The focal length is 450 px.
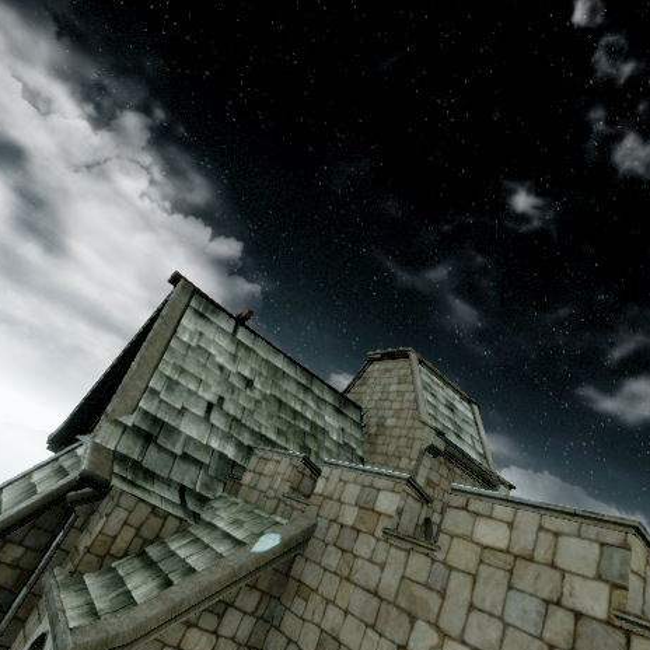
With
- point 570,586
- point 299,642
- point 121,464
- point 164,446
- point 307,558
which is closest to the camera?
point 570,586

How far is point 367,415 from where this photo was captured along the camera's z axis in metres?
17.8

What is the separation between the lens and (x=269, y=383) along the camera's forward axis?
49.6ft

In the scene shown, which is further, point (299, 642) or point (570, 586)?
point (299, 642)

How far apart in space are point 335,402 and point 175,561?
9453 millimetres

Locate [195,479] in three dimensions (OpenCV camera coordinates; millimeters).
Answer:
(-3161, 3877, 11127)

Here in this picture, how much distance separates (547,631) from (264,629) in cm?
480

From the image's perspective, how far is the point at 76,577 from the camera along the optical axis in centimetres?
851

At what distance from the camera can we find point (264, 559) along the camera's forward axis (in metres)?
7.55

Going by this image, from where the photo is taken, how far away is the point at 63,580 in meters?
8.38

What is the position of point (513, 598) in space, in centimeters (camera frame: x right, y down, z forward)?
(208, 307, 509)

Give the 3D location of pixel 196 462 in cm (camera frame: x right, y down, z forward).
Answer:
(-321, 356, 1142)

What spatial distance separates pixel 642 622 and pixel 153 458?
9.46 meters

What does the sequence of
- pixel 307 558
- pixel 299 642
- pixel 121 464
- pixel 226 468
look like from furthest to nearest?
pixel 226 468, pixel 121 464, pixel 307 558, pixel 299 642

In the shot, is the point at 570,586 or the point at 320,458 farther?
the point at 320,458

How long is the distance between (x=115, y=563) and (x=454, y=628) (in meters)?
6.67

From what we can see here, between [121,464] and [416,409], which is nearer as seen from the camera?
[121,464]

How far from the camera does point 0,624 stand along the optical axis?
883 cm

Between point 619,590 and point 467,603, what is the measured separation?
1713 mm

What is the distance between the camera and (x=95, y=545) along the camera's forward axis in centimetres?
881

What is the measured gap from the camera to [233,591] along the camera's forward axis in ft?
24.3

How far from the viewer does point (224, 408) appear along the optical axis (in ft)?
42.9

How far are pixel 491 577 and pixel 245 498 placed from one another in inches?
257
